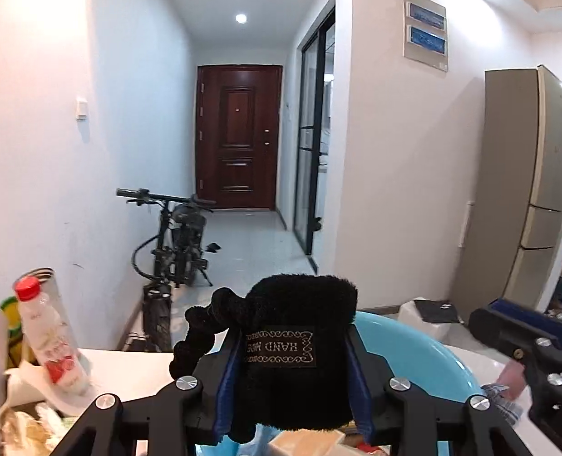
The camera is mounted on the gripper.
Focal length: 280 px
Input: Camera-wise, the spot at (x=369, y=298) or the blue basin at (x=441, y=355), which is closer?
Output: blue basin at (x=441, y=355)
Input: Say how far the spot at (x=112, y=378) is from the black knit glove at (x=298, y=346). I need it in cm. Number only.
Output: 41.7
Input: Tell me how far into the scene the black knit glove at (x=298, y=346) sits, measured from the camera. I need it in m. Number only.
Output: 0.092
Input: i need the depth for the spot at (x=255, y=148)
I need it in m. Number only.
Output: 3.768
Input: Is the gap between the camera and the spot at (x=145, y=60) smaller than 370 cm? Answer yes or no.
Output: yes
